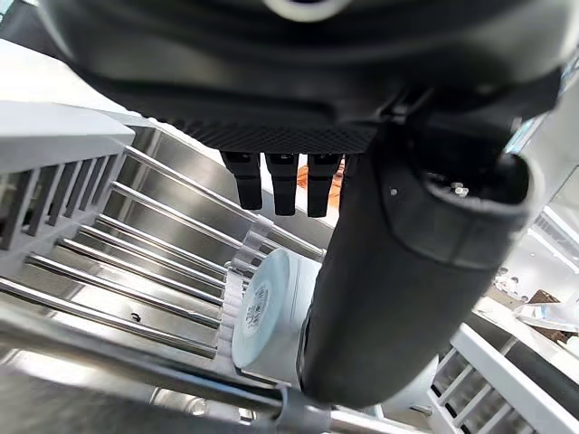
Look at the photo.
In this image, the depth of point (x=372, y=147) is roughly 5.5 centimetres.
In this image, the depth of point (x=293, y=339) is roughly 11.6 centimetres.
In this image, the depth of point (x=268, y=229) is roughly 27.8 centimetres.
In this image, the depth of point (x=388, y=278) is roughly 5.2 centimetres.
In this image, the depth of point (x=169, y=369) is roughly 9.9 centimetres.
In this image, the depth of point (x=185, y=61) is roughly 4.5 centimetres.
